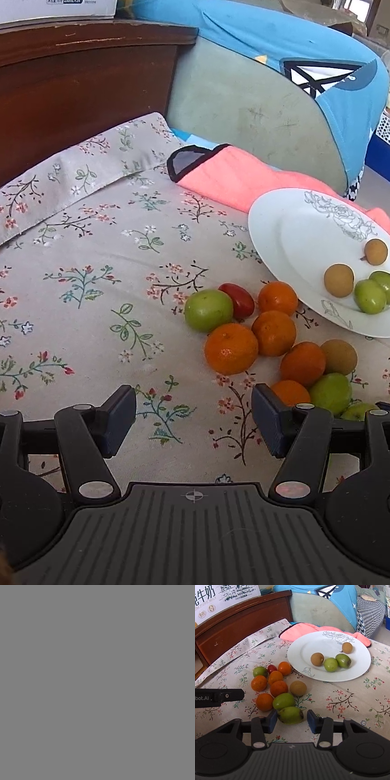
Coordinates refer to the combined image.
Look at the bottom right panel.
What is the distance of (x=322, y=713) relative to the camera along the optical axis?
0.547 ft

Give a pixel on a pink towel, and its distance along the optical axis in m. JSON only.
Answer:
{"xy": [301, 630], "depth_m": 0.347}

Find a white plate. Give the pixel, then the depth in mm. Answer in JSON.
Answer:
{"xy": [308, 649], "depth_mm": 281}

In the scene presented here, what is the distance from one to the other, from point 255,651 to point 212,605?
27.2 cm

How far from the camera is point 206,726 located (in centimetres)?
18.2

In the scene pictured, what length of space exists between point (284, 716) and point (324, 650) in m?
0.206

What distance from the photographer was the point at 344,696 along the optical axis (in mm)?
176

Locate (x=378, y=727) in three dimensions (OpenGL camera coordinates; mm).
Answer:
(136, -69, -128)

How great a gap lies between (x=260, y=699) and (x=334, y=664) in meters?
0.149

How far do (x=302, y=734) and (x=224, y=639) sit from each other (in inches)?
15.64

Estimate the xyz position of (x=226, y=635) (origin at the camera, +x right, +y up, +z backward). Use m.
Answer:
(-0.239, 0.175, -0.331)

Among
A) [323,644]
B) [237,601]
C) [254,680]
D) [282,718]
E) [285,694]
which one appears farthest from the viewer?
[237,601]

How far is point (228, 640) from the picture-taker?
0.345m

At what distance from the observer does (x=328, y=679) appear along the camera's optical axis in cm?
19.6

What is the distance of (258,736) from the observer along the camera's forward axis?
6.3 cm

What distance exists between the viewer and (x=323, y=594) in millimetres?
317

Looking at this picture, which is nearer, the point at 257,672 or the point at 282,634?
the point at 257,672

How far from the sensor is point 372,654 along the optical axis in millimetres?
244

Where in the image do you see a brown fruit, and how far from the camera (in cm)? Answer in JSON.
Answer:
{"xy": [298, 688], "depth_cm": 18.5}
